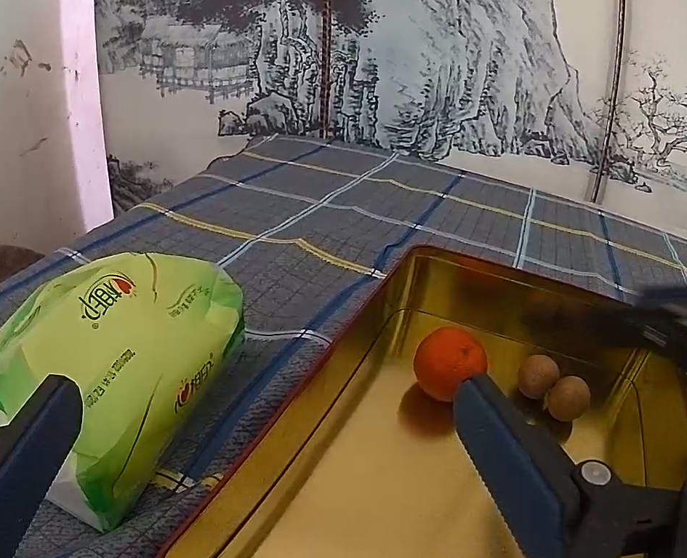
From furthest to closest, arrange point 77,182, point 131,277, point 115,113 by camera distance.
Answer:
point 77,182 > point 115,113 > point 131,277

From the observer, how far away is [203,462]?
174 millimetres

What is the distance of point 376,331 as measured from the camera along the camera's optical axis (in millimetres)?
253

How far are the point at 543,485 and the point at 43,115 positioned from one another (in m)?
1.017

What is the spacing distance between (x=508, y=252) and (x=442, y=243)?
65 mm

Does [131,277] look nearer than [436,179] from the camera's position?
Yes

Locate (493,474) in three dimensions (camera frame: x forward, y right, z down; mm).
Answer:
(92, 36, 44)

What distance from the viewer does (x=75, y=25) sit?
707mm

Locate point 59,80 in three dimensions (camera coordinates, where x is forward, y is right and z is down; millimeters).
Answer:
(754, -600, -429)

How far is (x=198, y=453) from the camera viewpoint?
177 mm

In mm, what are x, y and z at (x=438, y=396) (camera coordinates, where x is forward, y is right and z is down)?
(216, 49, 59)

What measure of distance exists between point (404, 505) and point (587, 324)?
0.526 ft

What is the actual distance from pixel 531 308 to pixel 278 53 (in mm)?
623

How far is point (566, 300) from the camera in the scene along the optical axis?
249mm

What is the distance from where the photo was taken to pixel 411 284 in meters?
0.280

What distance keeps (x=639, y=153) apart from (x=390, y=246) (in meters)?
0.574

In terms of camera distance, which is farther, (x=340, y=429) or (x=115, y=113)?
(x=115, y=113)

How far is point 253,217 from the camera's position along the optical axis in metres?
0.406

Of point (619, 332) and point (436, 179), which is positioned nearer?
point (619, 332)

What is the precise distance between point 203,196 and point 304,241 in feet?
0.479

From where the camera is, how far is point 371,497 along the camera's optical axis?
176mm

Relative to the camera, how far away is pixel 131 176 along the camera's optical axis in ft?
2.864

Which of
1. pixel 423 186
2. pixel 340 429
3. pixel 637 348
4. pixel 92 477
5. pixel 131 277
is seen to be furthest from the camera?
pixel 423 186
